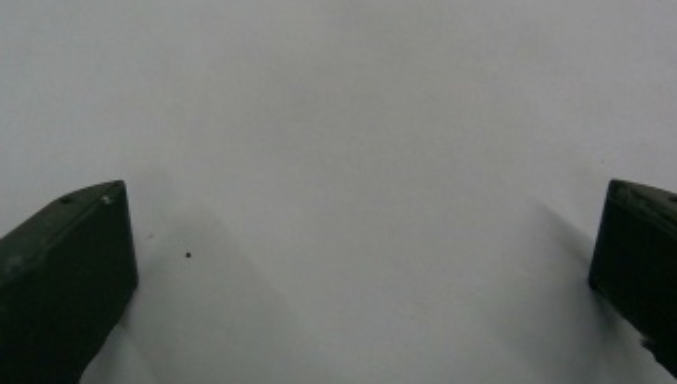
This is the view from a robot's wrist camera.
- the spot at (273, 52) camera depth (cm): 12
- the spot at (590, 101) depth value (cm): 12
- the spot at (350, 170) depth (cm): 11
- line length the spot at (590, 101) to the spot at (337, 112) (cm): 6
- the spot at (564, 355) distance from viewpoint (cm): 9
